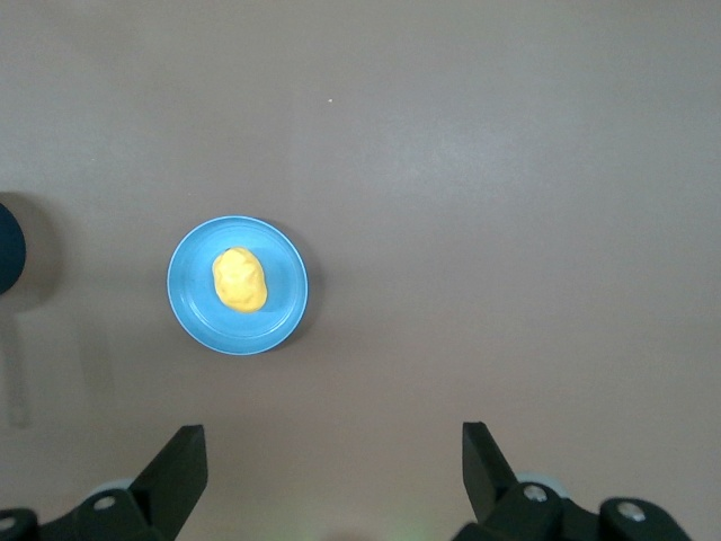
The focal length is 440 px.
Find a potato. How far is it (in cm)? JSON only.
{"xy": [239, 278], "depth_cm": 57.3}
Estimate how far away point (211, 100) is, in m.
0.59
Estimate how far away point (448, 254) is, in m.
0.62
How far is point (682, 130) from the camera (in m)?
0.59
